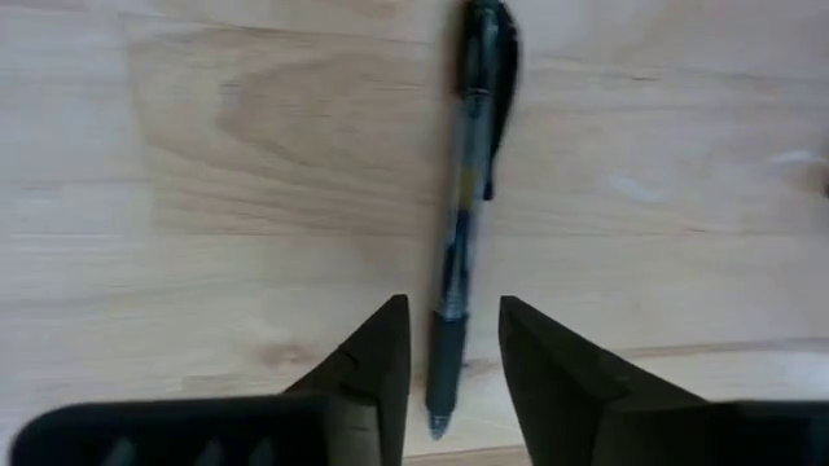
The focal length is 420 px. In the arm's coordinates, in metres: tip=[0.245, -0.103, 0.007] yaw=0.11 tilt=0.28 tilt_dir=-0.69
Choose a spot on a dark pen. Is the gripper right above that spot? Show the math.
Dark pen: at (487, 52)
Going straight down, the gripper lands at: (445, 283)
Error right in the picture: about 0.009 m
Error up in the picture: about 0.060 m
Picture right, in the arm's axes = (cos(yaw), sin(yaw)) = (cos(0.11), sin(0.11)) = (0.994, 0.110)
Picture up, in the arm's axes = (-sin(yaw), cos(yaw)) = (-0.110, 0.994)
Move = error right * picture right + error up * picture up = 0.009 * (0.994, 0.110) + 0.060 * (-0.110, 0.994) = (0.002, 0.061) m
Target = tip + move = (0.245, -0.103) + (0.002, 0.061) = (0.247, -0.042) m
Distance to move = sqrt(0.002^2 + 0.061^2) = 0.061 m
Lined up (within 0.02 m)? 0.061 >= 0.02, so no
